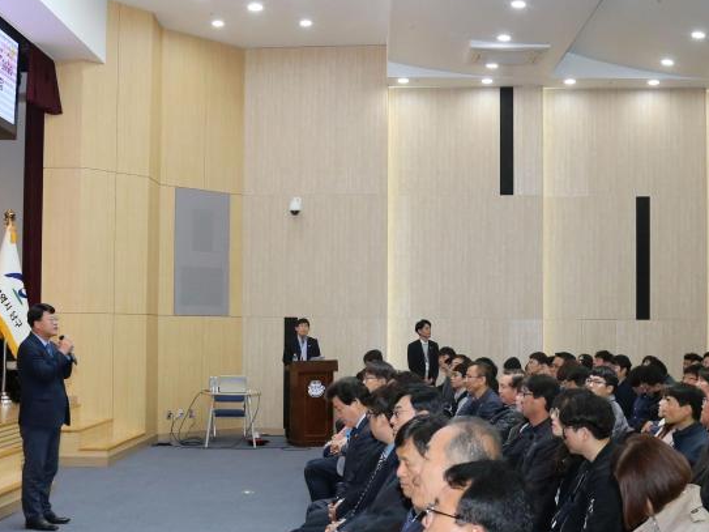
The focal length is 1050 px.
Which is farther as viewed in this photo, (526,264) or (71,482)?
(526,264)

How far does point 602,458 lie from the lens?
3799mm

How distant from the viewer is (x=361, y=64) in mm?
13132

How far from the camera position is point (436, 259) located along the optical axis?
13275 mm

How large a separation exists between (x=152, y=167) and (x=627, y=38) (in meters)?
5.38

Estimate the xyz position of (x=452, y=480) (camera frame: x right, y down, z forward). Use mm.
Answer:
(235, 516, 2515)

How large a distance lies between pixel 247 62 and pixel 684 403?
9.30 metres

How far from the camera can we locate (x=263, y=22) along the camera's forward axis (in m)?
12.1

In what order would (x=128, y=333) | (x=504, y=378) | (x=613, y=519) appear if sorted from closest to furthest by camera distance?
(x=613, y=519)
(x=504, y=378)
(x=128, y=333)

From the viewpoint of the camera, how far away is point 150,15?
38.1 ft

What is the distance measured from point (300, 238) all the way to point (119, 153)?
2.78m

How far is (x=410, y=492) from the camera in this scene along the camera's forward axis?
3182mm

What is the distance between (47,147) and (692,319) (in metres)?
7.96

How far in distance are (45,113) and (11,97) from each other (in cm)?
132

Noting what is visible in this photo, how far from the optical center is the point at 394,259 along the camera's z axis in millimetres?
13338

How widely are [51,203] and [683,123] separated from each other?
779 centimetres

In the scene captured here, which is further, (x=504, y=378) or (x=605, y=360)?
(x=605, y=360)

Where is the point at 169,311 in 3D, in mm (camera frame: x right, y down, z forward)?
(-2158, 535, 12119)

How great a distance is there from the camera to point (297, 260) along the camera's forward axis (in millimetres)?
13029

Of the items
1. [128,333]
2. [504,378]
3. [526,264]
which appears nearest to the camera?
[504,378]

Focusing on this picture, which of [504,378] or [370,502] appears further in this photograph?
[504,378]

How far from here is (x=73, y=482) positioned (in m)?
8.72

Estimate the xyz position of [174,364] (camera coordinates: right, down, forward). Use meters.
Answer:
(-2.11, 1.15, 12.15)
